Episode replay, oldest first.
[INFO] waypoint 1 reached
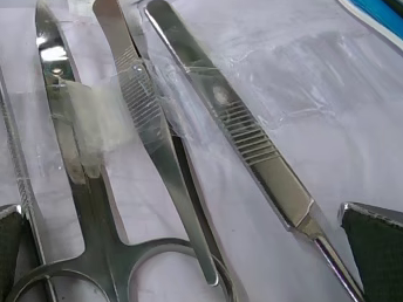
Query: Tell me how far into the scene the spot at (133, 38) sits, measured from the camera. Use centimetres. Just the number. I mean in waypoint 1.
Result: 15.2
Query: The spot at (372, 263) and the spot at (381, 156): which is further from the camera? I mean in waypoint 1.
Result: spot at (381, 156)
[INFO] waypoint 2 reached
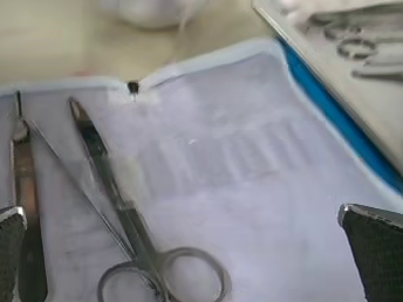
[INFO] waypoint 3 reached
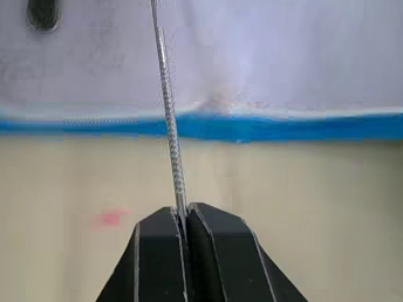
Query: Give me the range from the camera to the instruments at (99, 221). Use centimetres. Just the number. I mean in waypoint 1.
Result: 10.2
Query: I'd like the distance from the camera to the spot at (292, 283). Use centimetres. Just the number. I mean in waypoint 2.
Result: 14.8
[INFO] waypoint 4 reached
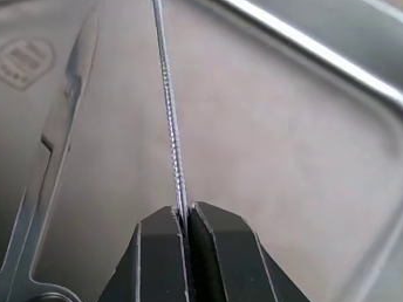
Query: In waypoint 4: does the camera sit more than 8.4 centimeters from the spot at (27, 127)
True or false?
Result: true
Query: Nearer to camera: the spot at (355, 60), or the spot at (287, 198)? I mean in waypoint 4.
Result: spot at (287, 198)
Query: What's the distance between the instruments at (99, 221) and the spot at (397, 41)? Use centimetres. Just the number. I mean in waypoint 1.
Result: 10.7
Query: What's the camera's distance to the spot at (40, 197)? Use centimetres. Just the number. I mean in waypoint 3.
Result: 14.9
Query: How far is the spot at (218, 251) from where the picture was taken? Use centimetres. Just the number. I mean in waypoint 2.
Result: 15.4
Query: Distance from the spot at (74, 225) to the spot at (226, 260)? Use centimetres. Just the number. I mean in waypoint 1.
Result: 3.5
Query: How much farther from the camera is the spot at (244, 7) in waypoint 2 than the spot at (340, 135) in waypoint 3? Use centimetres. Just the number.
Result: 12.0
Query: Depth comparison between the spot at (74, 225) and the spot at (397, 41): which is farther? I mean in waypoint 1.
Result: spot at (397, 41)
